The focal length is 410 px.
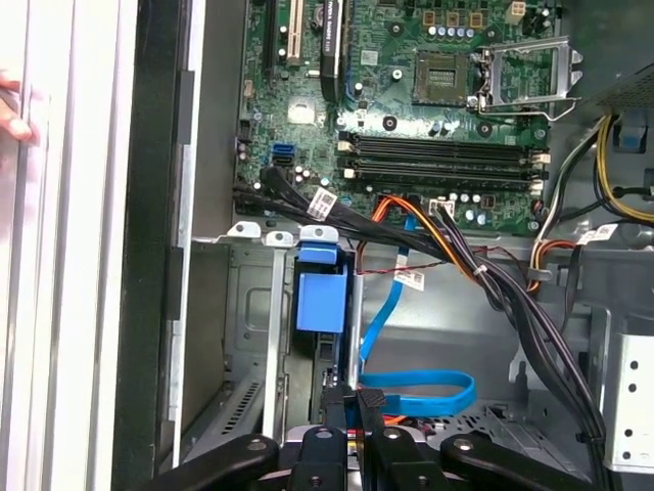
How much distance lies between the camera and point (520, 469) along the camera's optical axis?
98 mm

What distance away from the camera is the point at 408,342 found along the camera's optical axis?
34.4cm

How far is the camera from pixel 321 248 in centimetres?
18.3

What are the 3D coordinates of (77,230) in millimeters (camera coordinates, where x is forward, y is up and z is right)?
(355, 18, -219)

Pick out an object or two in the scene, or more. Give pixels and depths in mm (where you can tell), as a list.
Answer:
- blue data cable (431, 406)
- blue block (319, 295): 186 mm

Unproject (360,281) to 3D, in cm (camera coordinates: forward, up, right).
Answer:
(19.7, -1.5, 1.7)

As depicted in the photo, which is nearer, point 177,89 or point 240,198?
point 177,89

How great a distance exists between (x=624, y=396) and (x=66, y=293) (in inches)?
15.91

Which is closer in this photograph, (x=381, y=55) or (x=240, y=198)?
(x=240, y=198)

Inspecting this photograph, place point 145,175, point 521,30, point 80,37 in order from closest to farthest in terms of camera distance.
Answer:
point 145,175, point 521,30, point 80,37

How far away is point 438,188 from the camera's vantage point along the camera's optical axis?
1.037 feet

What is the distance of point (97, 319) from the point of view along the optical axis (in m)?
0.35

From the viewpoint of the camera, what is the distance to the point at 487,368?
1.119ft

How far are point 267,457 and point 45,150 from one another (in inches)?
14.65

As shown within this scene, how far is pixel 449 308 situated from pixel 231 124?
23.0cm

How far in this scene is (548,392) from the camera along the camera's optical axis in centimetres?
30.2

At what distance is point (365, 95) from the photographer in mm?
324

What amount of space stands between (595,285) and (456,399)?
0.459 ft
